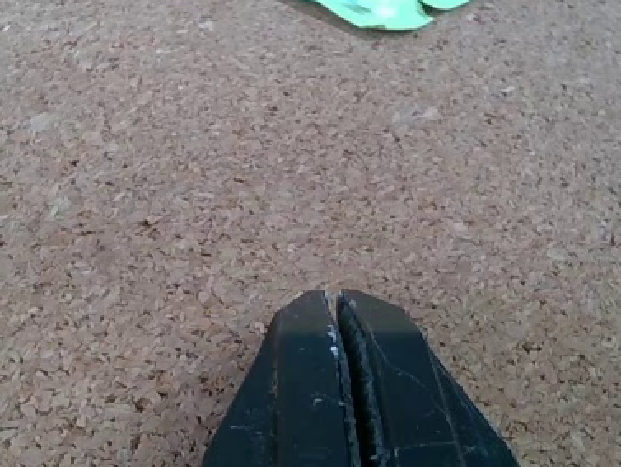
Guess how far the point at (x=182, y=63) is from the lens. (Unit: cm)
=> 15.6
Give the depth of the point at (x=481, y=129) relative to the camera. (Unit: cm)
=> 15.4
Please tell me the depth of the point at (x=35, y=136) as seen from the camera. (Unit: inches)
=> 5.2
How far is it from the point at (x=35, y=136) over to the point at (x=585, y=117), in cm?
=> 12.9
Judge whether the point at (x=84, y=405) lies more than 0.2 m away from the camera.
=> no
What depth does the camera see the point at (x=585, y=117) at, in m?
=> 0.164
